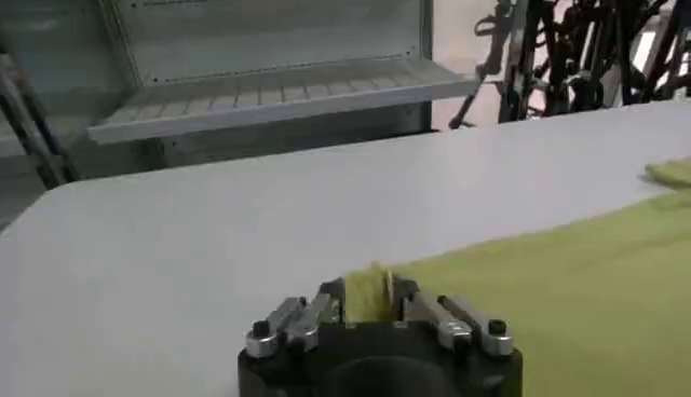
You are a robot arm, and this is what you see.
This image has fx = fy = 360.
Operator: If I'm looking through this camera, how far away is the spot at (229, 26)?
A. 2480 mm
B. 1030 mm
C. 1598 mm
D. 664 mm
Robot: B
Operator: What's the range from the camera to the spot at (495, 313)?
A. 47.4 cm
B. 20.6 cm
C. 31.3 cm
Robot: B
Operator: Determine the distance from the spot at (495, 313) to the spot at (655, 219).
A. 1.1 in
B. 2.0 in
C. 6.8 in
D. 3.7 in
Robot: C
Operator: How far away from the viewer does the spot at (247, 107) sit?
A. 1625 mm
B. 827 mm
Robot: B
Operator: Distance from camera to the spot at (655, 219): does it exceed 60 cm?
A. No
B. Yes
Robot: A
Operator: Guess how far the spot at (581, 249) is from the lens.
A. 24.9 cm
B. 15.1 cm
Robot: A
